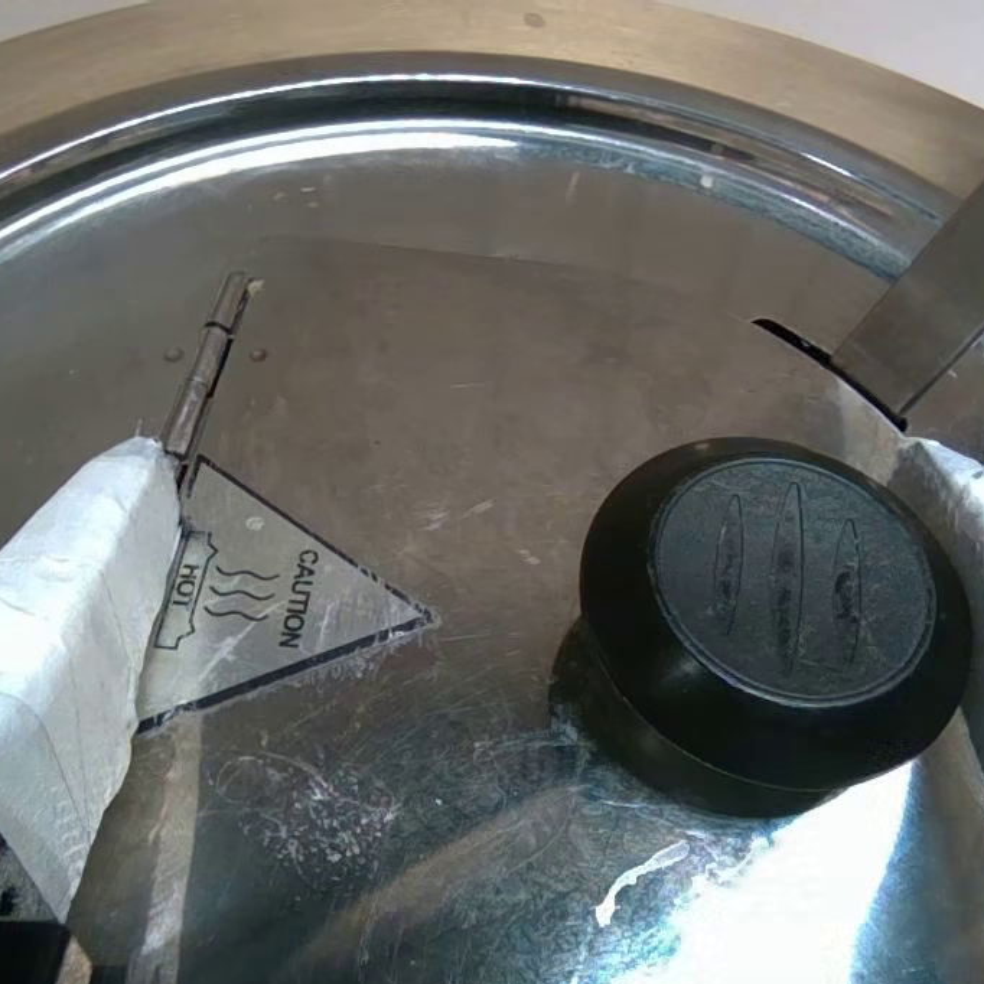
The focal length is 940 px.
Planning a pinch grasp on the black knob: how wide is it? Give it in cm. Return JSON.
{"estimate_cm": 4.5}
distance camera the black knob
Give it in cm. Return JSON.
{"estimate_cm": 10.6}
